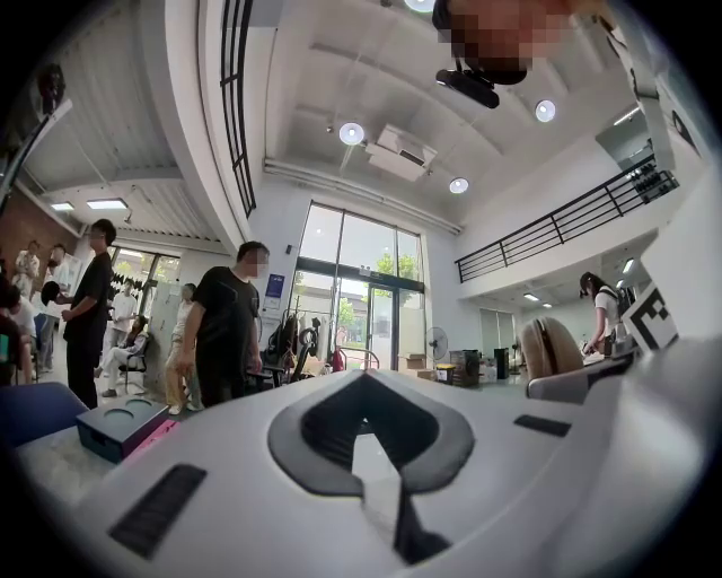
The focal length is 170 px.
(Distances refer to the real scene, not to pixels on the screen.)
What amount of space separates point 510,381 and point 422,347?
8.899 feet

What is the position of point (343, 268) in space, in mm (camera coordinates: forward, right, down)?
(3843, -424, -450)

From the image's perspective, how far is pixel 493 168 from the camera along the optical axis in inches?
142.27

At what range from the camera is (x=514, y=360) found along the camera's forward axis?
4.59 meters

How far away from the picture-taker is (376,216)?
4.50 m

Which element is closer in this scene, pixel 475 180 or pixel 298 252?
pixel 298 252

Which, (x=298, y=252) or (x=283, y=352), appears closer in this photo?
(x=283, y=352)

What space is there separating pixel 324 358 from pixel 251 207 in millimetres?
3476

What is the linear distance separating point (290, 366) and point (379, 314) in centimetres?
224.7

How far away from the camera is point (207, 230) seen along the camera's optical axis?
7.529 feet

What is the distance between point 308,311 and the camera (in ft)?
10.67

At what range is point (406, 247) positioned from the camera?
4837 millimetres

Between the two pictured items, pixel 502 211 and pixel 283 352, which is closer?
pixel 283 352

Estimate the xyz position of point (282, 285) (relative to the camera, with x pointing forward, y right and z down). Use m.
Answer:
(3.065, -1.510, -0.053)

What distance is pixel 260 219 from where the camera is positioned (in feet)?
10.42

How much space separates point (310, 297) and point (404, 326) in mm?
2339

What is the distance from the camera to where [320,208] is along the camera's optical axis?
4.06 metres
